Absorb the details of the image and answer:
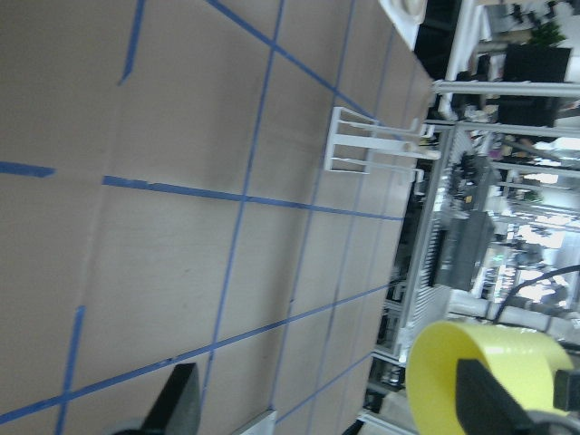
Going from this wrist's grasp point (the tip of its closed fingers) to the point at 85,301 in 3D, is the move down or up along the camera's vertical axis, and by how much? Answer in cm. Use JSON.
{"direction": "down", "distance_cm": 3.2}

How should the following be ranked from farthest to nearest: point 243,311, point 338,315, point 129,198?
point 338,315
point 243,311
point 129,198

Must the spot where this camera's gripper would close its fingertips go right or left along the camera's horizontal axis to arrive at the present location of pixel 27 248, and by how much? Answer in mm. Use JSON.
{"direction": "left", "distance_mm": 260}

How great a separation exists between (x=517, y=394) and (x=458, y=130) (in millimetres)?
1892

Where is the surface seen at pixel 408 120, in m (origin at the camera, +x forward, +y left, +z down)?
(1.323, -0.364, -0.312)

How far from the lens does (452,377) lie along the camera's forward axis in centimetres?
31.2

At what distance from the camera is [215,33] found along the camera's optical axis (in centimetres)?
54.5

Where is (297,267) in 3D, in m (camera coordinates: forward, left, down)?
(0.870, -0.011, 0.101)

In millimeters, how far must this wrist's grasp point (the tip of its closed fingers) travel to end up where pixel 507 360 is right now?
178

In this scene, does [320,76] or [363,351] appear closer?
[320,76]

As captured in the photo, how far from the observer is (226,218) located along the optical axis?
0.637m

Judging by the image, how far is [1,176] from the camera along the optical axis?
1.185 ft

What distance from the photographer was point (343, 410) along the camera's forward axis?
131.5cm

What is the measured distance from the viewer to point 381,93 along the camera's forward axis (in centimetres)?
108.7

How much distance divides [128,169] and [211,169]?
13.8 centimetres

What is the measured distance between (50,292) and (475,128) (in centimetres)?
194.0

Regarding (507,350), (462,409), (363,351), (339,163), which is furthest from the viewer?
(363,351)

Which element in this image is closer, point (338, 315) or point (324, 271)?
point (324, 271)

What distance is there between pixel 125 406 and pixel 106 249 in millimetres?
216

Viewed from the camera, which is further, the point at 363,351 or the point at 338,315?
the point at 363,351

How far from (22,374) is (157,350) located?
17.7 cm

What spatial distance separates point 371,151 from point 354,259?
0.295 meters

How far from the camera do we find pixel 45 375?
43.1 cm

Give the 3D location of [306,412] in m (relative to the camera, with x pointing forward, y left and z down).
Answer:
(1.057, -0.036, 0.487)

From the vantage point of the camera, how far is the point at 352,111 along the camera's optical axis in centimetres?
93.2

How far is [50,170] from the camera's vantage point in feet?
1.302

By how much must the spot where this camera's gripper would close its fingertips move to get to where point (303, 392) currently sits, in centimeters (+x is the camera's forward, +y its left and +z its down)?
(86.2, -1.3, 36.5)
